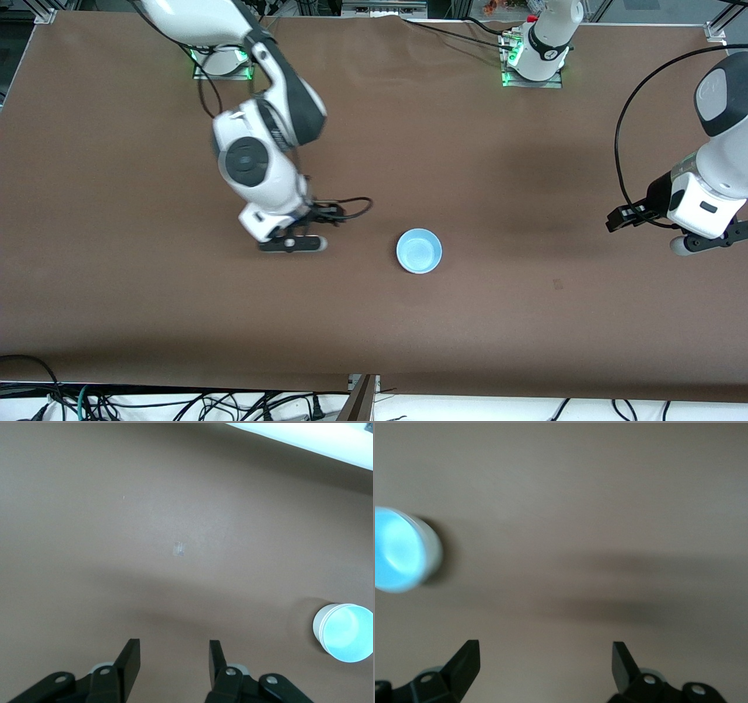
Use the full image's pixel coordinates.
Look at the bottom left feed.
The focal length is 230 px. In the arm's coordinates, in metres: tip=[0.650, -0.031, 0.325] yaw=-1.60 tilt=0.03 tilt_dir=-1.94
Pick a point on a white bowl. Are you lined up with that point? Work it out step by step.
White bowl: pixel (318, 627)
Spot straight below the gripper: (179, 579)
Gap right in the picture ≈ 0.298 m
Gap up in the picture ≈ -0.109 m
Picture right, in the arm's axes = (cos(yaw), sin(yaw)) = (cos(-1.60), sin(-1.60)) = (-0.029, -1.000)
Picture up, in the arm's axes = (-sin(yaw), cos(yaw)) = (1.000, -0.029)
Move = gap right × picture right + gap up × picture up = 0.298 × (-0.029, -1.000) + (-0.109) × (1.000, -0.029) = (-0.118, -0.295) m
Goal = tip + move = (0.650, -0.031) + (-0.118, -0.295) = (0.532, -0.326) m
Distance to move = √((-0.118)² + (-0.295)²) = 0.318 m
Lined up (within 0.02 m)? 0.318 ≥ 0.02, so no
